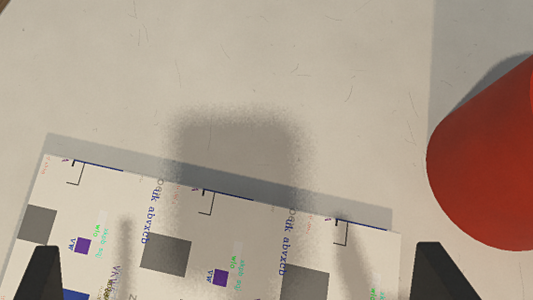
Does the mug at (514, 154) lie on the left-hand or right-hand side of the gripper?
That's right.
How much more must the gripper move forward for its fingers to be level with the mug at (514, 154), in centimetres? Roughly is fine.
Approx. 11 centimetres.
